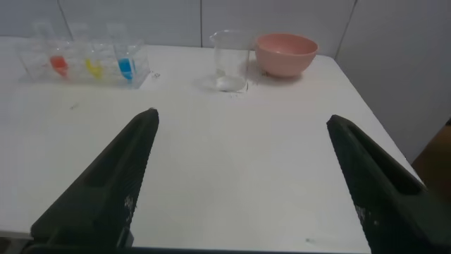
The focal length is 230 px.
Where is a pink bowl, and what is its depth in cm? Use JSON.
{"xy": [294, 46], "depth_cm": 58.2}
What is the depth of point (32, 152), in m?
0.34
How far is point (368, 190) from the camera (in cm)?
8.7
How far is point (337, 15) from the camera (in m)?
0.61
